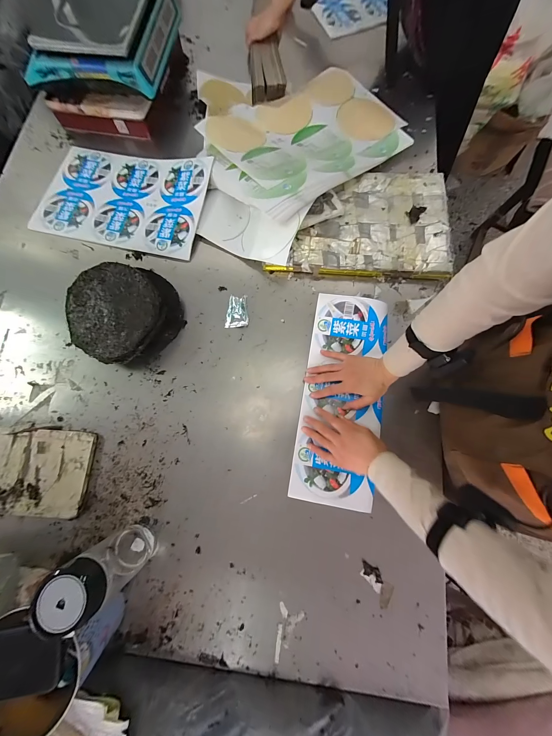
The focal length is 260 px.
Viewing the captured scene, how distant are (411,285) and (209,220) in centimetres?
52.9

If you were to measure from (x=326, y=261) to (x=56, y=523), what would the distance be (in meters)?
0.787

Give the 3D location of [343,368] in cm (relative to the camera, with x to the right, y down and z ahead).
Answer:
(13.6, 0.1, 52.4)

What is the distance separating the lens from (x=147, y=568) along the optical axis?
18.99 inches

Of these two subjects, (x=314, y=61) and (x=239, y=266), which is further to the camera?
(x=314, y=61)

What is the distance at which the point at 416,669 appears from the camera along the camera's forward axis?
0.438m

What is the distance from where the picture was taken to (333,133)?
0.706m

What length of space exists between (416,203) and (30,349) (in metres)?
0.981

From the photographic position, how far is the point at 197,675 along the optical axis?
436mm

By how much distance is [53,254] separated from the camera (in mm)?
649

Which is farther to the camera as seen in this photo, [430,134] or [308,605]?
[430,134]

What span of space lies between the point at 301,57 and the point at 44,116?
3.355 feet

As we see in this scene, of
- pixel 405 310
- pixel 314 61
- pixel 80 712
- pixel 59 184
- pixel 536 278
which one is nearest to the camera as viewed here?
pixel 536 278

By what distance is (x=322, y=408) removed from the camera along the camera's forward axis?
53.4 cm

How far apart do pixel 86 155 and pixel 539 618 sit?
121.7 centimetres

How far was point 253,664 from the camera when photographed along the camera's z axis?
44.5cm

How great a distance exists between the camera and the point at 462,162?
1491 mm

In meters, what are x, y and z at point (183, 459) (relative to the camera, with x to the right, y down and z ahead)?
(-0.190, 0.188, 0.529)

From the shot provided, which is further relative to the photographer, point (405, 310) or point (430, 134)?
point (430, 134)

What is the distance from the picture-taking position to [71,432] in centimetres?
53.3

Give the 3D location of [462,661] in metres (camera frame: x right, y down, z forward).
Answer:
(0.420, 0.662, 0.581)

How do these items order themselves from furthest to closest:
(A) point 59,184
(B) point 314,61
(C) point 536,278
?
1. (B) point 314,61
2. (A) point 59,184
3. (C) point 536,278

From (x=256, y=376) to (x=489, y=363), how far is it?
16.15 inches
